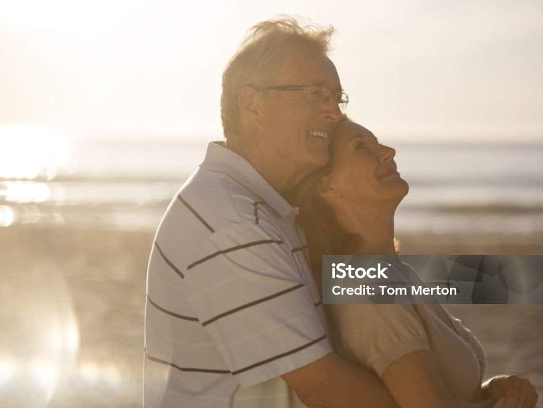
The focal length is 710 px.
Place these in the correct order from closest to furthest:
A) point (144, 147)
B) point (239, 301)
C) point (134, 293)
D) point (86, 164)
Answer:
point (239, 301) < point (134, 293) < point (86, 164) < point (144, 147)

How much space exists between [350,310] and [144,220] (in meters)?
16.4

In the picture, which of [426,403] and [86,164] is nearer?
[426,403]

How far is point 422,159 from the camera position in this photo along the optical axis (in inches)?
1795

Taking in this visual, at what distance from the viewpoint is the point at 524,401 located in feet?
8.13

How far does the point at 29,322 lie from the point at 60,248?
5865 mm

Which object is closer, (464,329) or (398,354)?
(398,354)

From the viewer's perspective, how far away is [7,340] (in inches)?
279

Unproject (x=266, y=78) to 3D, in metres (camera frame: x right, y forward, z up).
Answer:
(-0.02, 2.56, 0.45)

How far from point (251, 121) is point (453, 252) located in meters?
11.8

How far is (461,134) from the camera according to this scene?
71562 mm

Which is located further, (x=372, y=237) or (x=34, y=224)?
(x=34, y=224)

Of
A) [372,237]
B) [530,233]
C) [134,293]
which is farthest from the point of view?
[530,233]

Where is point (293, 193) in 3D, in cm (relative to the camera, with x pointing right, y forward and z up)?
(8, 276, 4)

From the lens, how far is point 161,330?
226 centimetres

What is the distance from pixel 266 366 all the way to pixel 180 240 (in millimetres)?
457

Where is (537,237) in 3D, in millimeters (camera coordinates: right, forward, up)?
(5985, 16014, -744)

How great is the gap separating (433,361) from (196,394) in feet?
2.49

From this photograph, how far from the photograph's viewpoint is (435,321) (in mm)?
2461

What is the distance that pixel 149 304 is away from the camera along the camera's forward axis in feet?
7.62

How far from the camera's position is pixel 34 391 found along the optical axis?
594 centimetres

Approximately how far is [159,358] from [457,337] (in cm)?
105

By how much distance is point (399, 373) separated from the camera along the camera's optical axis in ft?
7.20
